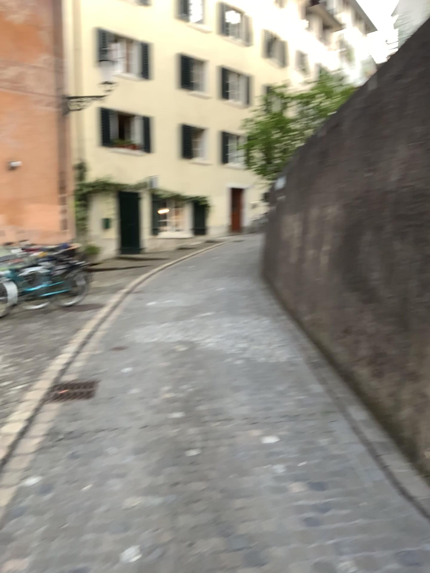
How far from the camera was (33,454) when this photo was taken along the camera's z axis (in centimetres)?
309

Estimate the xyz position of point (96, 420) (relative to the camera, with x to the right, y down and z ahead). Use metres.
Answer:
(-0.89, 1.01, 3.59)

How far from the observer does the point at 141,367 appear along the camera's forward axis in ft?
15.9

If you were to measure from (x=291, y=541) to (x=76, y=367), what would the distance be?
10.5ft

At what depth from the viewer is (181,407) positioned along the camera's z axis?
12.5 feet

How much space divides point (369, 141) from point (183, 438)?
2722 millimetres

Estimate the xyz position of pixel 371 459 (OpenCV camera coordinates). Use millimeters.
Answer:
(945, 1056, 2922)

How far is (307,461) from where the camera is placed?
9.66 ft

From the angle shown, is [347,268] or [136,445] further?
[347,268]

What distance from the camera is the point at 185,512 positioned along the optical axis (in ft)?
8.05

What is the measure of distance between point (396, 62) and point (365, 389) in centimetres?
241

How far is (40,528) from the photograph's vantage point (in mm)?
2355

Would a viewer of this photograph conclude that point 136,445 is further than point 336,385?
No

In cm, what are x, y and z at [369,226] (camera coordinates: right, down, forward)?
(119, -46, 374)

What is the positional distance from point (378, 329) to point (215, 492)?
1631 millimetres

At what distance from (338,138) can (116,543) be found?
4166mm

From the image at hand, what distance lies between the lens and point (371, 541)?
2236 mm

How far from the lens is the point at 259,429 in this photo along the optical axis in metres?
3.39

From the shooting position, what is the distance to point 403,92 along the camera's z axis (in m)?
3.35

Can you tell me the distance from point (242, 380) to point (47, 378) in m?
1.85
